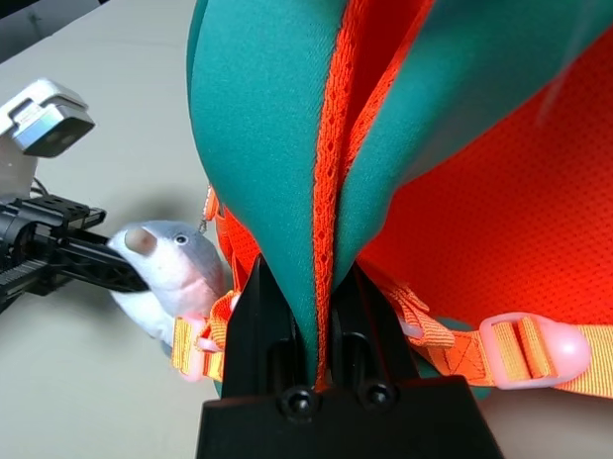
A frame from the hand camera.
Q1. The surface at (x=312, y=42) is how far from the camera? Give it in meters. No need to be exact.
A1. I'd estimate 0.07 m.

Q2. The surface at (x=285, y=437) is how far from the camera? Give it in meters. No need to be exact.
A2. I'd estimate 0.06 m.

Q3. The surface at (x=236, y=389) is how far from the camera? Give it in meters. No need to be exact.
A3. I'd estimate 0.07 m.

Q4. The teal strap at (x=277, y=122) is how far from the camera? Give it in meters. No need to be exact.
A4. I'd estimate 0.08 m.

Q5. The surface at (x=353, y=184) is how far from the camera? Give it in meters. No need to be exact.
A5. I'd estimate 0.08 m.

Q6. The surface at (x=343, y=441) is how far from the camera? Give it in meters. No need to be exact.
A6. I'd estimate 0.06 m.

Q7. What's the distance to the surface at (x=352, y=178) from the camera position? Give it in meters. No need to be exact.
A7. Around 0.08 m.

